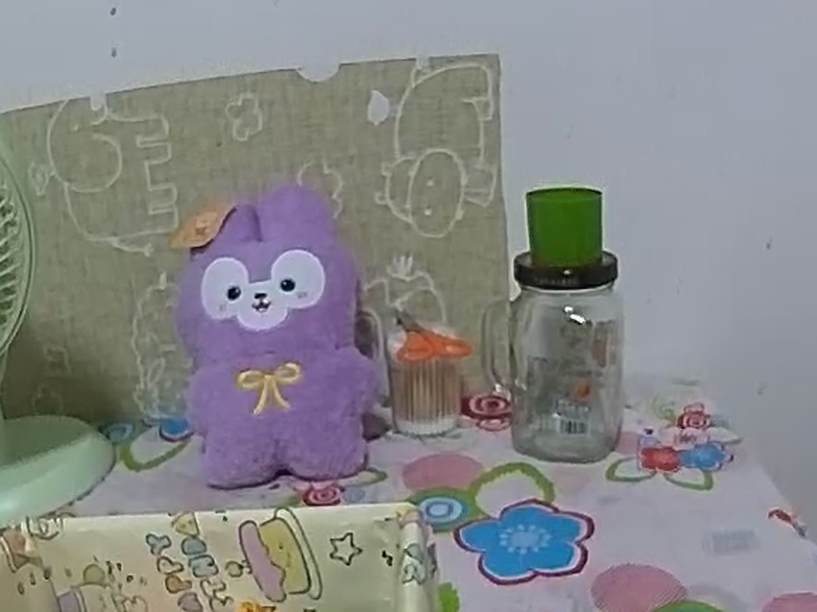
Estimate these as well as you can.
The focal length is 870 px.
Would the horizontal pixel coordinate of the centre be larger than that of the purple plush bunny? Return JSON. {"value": "yes"}
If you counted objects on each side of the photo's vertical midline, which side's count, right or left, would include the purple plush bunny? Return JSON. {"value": "left"}
